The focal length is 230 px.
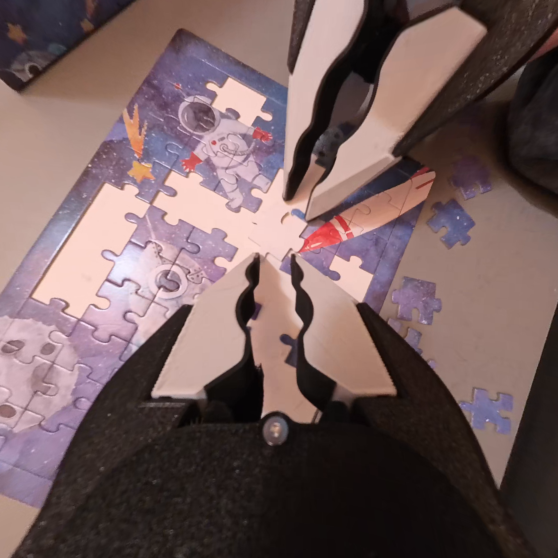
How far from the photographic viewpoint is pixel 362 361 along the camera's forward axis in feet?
0.235

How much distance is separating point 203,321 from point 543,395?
241 mm

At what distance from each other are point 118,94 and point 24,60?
0.162ft

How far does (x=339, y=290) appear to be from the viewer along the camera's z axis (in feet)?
0.337

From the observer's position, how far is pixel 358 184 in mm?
120

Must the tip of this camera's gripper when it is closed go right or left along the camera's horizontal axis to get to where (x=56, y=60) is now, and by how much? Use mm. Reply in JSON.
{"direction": "left", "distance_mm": 145}

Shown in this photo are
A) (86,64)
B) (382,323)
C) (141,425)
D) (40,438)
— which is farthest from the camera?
(86,64)

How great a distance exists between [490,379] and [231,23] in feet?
1.055

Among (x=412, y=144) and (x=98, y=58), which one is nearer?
(x=412, y=144)

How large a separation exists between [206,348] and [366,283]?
0.126 meters

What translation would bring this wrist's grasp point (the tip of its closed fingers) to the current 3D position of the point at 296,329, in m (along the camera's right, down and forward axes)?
(0.012, 0.048, 0.003)

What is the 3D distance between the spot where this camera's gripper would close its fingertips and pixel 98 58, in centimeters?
18.0

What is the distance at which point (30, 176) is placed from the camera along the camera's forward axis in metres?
0.144

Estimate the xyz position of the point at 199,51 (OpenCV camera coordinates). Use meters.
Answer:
(-0.057, -0.161, 0.166)

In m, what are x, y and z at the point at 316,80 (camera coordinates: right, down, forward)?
(0.018, -0.093, 0.110)

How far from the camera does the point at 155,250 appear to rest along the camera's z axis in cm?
14.9

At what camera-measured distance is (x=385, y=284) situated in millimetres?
167

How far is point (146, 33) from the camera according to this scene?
0.533ft

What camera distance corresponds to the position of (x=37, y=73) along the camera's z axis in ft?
0.492

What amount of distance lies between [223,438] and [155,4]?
0.874ft

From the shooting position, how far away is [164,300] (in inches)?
5.78

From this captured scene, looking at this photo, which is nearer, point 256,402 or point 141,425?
point 141,425

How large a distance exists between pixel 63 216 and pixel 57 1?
0.123 m

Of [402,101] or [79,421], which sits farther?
[79,421]

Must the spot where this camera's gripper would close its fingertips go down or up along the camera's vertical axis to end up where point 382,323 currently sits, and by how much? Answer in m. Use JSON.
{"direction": "down", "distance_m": 0.031}

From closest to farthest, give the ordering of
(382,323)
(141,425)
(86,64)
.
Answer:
(141,425) → (382,323) → (86,64)

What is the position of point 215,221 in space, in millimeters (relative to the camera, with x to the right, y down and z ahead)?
(-43, -38, 157)
